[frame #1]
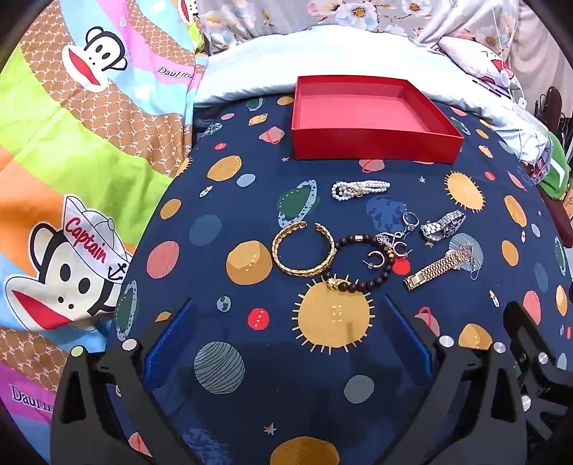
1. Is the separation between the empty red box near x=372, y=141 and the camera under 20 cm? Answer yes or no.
No.
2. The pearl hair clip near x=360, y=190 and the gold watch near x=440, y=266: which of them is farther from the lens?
The pearl hair clip.
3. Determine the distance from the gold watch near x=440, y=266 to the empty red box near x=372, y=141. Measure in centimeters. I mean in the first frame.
16.7 cm.
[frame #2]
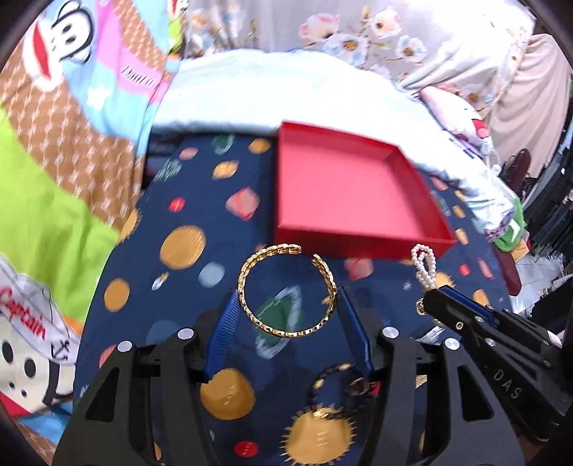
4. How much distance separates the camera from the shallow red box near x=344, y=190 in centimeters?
32.8 cm.
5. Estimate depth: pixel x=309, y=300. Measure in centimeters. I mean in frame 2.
21.3 cm.
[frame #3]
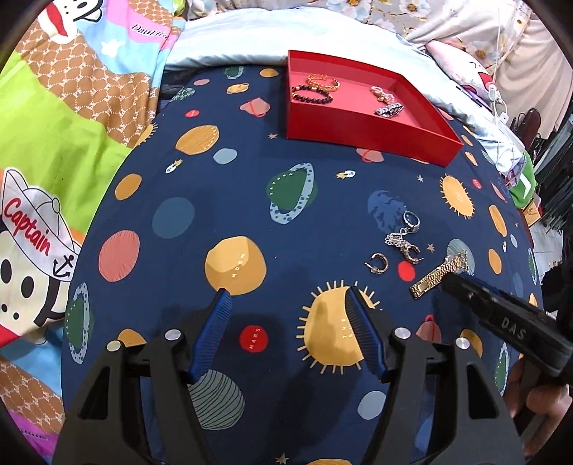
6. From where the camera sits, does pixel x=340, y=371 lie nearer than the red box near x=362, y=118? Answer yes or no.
Yes.
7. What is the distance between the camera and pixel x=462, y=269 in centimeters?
17.9 cm.
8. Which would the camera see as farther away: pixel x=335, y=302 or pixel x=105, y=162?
Pixel x=105, y=162.
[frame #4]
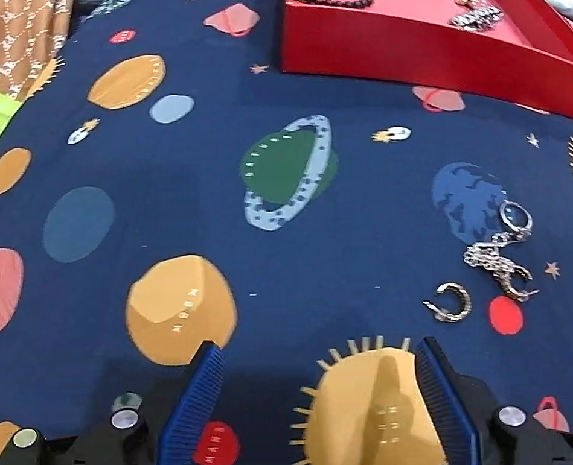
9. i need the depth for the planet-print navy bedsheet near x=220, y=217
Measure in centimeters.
16.7 cm.
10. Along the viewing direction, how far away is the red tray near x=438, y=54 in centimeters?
19.3 cm.
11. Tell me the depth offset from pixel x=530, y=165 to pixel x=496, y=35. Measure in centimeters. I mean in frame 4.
7.8 cm.
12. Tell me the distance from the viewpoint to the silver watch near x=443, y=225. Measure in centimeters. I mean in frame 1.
18.7 cm.
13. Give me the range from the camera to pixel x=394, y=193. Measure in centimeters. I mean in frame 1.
23.3 cm.
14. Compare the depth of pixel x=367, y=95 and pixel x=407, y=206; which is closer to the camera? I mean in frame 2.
Pixel x=407, y=206.
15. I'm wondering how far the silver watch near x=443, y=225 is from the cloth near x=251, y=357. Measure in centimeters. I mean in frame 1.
22.2 cm.
